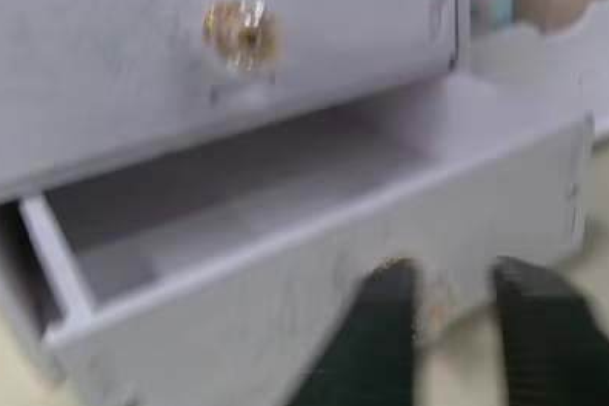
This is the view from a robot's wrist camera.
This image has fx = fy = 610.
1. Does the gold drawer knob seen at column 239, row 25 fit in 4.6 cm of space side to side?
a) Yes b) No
a
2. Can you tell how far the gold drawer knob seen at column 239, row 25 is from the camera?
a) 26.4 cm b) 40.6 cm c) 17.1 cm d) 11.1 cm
c
